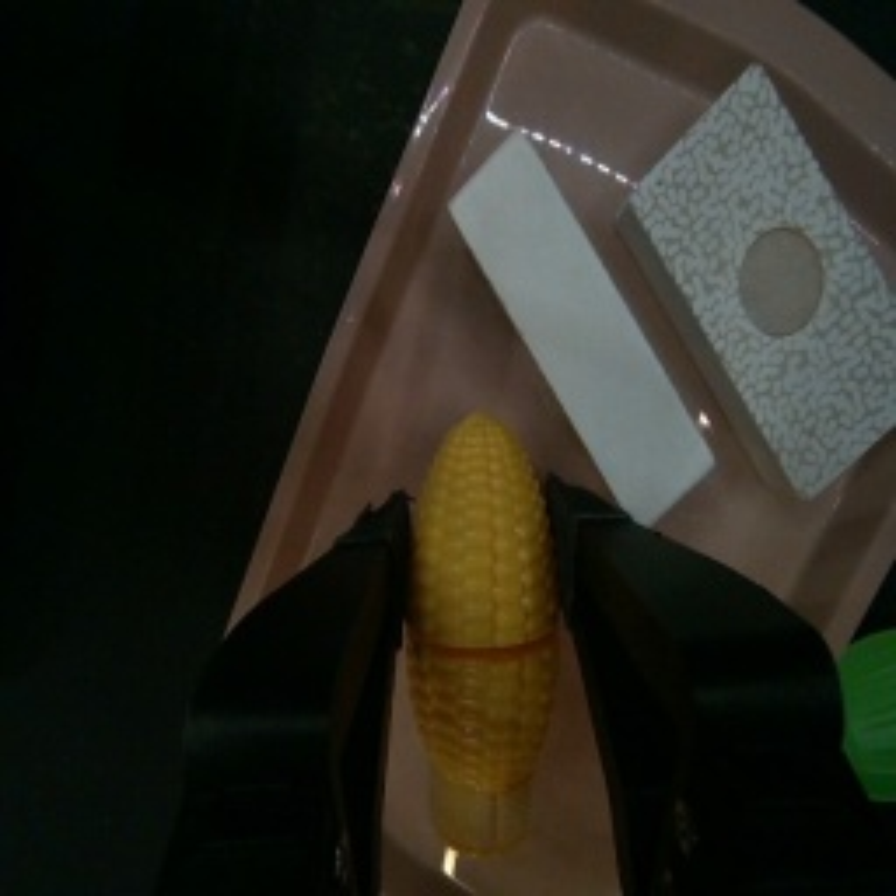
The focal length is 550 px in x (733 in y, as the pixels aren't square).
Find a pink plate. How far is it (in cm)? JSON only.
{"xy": [351, 421], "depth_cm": 16.7}
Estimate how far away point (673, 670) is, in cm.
7.8
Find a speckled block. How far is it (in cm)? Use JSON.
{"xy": [782, 281], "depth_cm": 12.7}
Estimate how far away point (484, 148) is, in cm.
15.7
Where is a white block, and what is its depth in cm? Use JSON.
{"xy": [593, 309], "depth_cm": 13.1}
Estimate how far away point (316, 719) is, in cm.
7.1
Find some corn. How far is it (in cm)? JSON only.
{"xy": [481, 603], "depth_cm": 11.9}
